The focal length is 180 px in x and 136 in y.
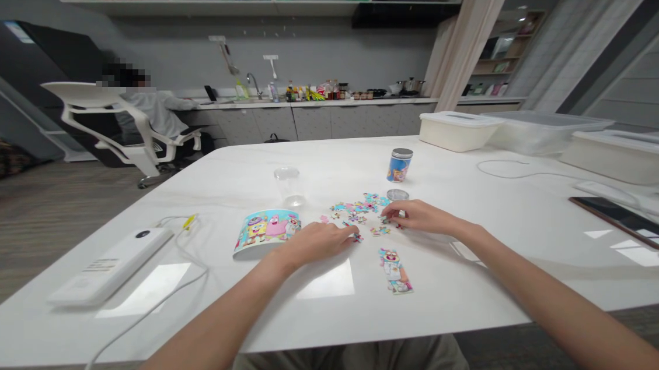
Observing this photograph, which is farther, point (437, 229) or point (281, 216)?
point (281, 216)

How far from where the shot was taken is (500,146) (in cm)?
72.5

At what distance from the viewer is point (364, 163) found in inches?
23.67

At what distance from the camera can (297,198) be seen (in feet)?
1.558

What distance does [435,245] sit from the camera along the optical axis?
333 mm

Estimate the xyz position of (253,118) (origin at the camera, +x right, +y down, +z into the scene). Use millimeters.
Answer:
(-826, -964, 1954)

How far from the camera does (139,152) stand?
1.571 metres

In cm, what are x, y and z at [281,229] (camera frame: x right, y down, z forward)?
(-8.8, 10.9, 34.8)

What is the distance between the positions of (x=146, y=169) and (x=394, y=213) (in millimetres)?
2214

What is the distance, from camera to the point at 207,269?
1.039 feet

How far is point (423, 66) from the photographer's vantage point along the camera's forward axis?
6.439 ft

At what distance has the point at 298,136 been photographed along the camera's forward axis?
81.76 inches

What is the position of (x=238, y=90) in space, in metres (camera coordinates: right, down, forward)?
(-1.074, -1.494, 2.113)

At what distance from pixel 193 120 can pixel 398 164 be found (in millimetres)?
2315

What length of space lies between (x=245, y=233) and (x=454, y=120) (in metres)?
0.829

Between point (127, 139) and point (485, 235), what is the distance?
95.85 inches

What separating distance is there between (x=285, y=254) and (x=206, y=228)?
0.247 meters

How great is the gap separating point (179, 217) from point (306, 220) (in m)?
0.296

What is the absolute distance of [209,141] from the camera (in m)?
2.098
